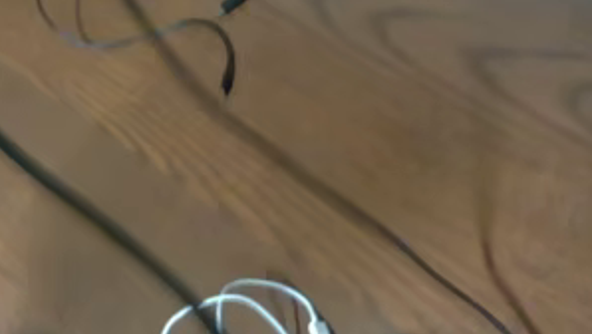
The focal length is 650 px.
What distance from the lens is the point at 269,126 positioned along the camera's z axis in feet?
2.12

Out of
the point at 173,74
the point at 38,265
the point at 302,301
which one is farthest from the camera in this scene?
the point at 173,74

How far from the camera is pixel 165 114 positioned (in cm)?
70.1

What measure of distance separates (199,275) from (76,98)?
30.3 cm

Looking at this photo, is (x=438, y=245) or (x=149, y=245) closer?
(x=438, y=245)

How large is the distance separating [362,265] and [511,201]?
5.17 inches

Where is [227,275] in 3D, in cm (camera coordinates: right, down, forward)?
(-6.3, 9.8, 58.9)

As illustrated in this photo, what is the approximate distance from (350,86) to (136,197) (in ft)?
0.81

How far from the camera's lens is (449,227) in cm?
53.3

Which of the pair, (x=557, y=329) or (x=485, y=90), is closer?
(x=557, y=329)

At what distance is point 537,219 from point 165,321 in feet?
1.09

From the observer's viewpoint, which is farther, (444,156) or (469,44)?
(469,44)

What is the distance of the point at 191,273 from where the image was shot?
60.3 centimetres

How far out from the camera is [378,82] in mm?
620

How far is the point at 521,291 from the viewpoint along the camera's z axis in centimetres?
49.2

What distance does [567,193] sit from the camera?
51.1 centimetres

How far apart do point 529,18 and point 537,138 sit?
0.401ft

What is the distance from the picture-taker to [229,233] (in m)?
0.61

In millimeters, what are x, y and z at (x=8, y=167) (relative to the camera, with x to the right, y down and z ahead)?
(-342, 1, 757)

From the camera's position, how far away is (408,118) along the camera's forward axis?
1.937 ft

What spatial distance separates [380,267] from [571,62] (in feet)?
0.79

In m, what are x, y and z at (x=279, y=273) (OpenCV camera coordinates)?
(-0.015, 0.093, 0.570)

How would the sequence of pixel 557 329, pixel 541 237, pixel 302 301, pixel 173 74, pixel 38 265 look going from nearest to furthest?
pixel 557 329 → pixel 541 237 → pixel 302 301 → pixel 38 265 → pixel 173 74
